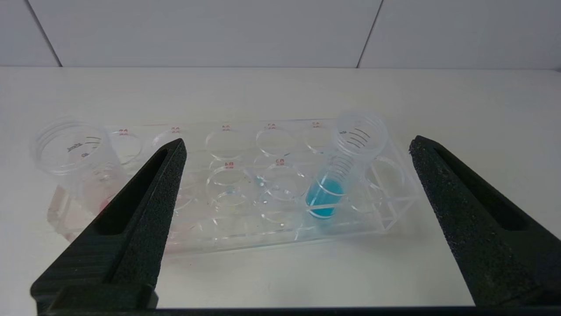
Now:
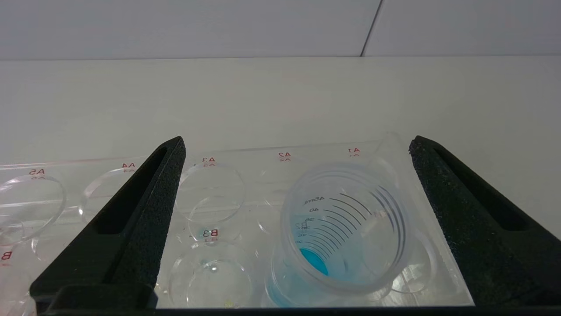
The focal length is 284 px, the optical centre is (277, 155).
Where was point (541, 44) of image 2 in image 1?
[492, 62]
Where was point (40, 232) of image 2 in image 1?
hidden
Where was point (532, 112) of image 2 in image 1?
[483, 112]
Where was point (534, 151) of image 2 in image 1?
[482, 139]
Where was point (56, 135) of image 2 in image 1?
[137, 122]
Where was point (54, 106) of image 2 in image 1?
[131, 102]
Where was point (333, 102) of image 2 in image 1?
[335, 103]
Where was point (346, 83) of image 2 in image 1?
[344, 89]
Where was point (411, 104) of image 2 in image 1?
[393, 105]
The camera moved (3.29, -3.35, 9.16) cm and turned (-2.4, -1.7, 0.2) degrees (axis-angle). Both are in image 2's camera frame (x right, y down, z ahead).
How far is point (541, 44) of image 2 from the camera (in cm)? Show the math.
In image 1: (492, 62)
Lens distortion: small
With the camera's turn undone = (492, 62) rotated by (2.4, 1.7, -0.2) degrees = (509, 45)
Shift in x = 509 - 541 = -32 px
Pixels from centre = 509 - 277 = 232 px
Depth = (focal length * move right - pixels from centre * move ahead) / shift = (284 * 3.29 - 232 * 9.16) / (-32) = (934.36 - 2125.12) / (-32) = -1190.76 / (-32) = 37.2 cm
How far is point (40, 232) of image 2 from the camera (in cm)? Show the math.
In image 1: hidden, so can't triangulate
Estimated depth ≈ 18.1 cm
